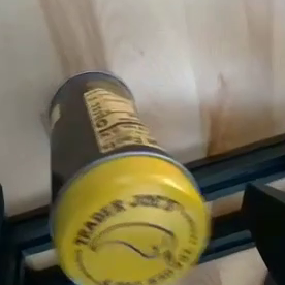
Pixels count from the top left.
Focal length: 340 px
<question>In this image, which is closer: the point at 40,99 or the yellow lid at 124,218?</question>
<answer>yellow lid at 124,218</answer>
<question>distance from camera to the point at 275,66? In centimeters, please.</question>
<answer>20.8</answer>
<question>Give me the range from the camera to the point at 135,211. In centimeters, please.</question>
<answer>9.4</answer>
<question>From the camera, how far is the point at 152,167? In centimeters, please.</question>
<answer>9.7</answer>
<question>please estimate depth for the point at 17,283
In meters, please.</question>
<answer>0.187</answer>
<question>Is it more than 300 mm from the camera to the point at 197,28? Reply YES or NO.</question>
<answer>NO</answer>
